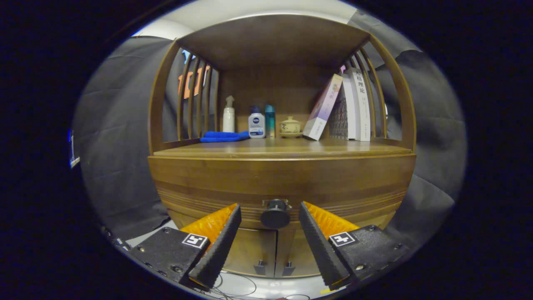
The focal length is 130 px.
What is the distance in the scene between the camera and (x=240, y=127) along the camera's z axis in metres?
0.520

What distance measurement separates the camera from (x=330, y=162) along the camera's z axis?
15.8 cm

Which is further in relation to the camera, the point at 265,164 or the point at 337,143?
the point at 337,143

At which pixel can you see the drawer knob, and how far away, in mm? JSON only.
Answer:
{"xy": [274, 214], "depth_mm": 133}

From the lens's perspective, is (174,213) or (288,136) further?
(288,136)

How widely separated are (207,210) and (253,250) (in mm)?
143

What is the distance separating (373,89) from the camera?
0.252 m

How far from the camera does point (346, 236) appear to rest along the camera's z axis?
2.42 inches

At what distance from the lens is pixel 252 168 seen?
17.0 centimetres

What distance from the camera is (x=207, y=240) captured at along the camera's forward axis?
6.5cm

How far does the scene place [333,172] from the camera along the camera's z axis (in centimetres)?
16.0

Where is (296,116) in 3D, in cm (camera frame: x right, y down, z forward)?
(10.0, -15.4, 49.3)

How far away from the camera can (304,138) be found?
0.422 metres

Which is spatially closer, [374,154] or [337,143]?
[374,154]

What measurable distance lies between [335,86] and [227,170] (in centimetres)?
36.9

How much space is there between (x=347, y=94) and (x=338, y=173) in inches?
11.98

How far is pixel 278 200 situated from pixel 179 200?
192mm

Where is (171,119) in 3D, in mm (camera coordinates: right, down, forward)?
(-744, -283, 784)
